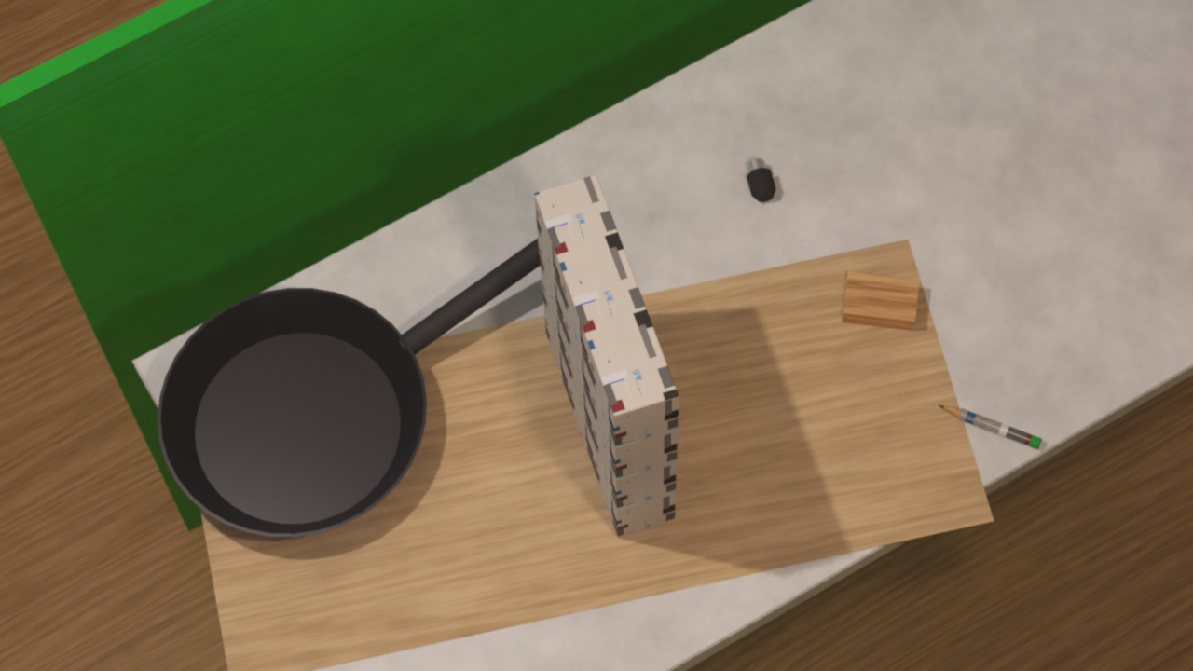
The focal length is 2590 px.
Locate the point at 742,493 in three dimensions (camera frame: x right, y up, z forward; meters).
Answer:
(0.130, -0.141, 2.316)

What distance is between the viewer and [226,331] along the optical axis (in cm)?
235.7

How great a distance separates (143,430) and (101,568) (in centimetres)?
35.2

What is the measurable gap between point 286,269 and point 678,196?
1.707ft

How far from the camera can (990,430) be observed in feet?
7.642

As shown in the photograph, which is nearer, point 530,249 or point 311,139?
point 530,249

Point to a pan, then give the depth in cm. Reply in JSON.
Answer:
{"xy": [304, 404], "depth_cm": 235.3}

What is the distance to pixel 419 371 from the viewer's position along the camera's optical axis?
232.0 centimetres

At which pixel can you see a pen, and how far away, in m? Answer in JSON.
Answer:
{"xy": [994, 426], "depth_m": 2.327}

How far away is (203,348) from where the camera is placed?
234.9 centimetres

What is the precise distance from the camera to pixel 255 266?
106.78 inches

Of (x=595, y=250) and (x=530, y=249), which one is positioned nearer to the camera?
(x=595, y=250)

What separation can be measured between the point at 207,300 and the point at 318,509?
18.74 inches

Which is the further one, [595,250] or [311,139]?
[311,139]

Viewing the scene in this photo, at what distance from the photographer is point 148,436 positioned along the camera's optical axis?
9.551ft

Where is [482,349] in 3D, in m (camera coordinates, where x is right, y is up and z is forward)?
(-0.105, -0.012, 2.377)

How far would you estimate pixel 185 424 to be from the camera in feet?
7.661

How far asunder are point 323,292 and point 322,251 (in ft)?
1.373

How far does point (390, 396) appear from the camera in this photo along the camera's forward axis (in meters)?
2.355
